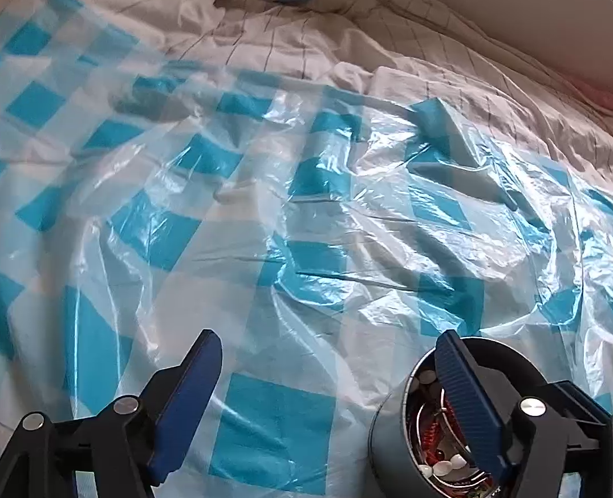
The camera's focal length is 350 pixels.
Prompt: Is pixel (x=142, y=315) more in the foreground than pixel (x=501, y=284)? True or false?
Response: True

Prompt: In terms of depth, which comes first from the camera: pixel (x=221, y=134) or pixel (x=108, y=239)?
Response: Pixel (x=108, y=239)

Prompt: Quick sanity check: pixel (x=384, y=387) more than 31 cm out from the camera? True or false?
Response: False

Prompt: Quick one: depth of pixel (x=257, y=40)? (in centimeters)
Response: Around 52.5 cm

Prompt: What is the depth value of pixel (x=346, y=272)? (in centimeters)
Response: Around 23.8 cm

Prompt: how far between pixel (x=221, y=134) and pixel (x=257, y=40)
(in centimeters)
Response: Around 30.3 cm

Prompt: Distance from pixel (x=142, y=315) to pixel (x=384, y=387)? (in centimeters)
Response: Around 14.4 cm

